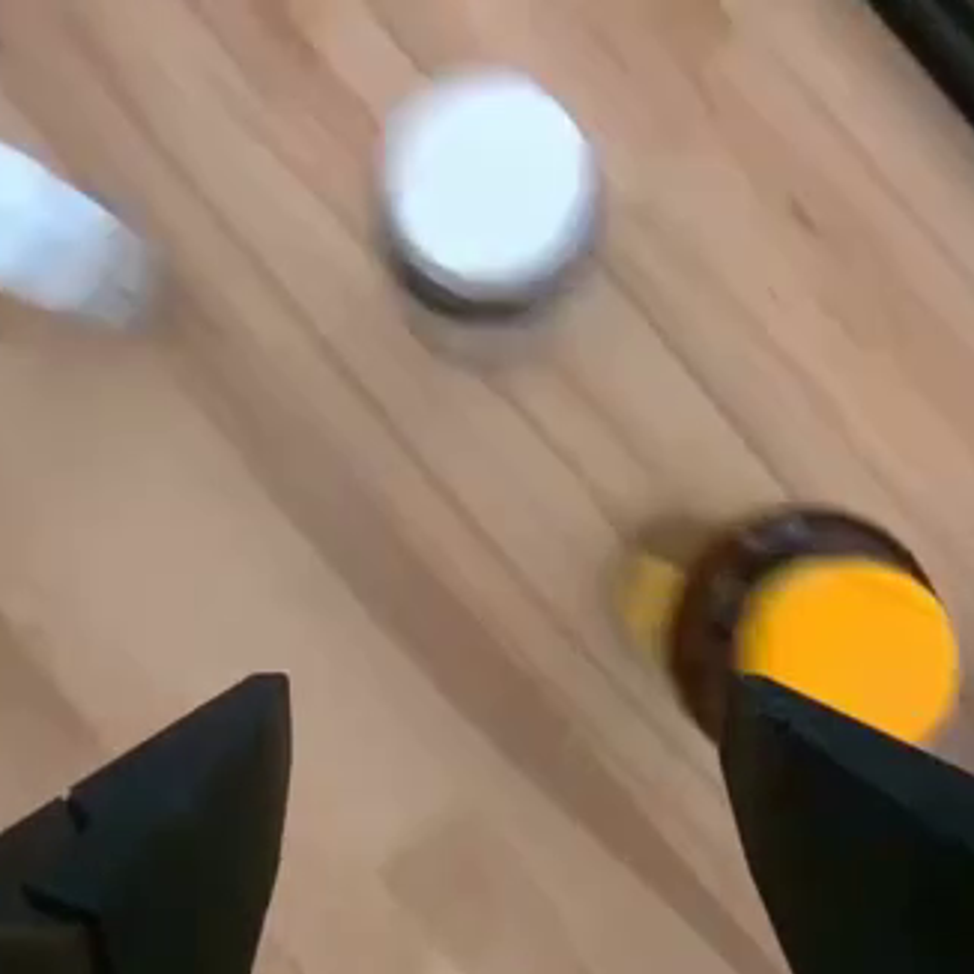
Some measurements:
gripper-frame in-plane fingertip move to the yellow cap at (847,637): Right 8.6 cm, down 4.3 cm.
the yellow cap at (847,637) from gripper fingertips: 14.2 cm.
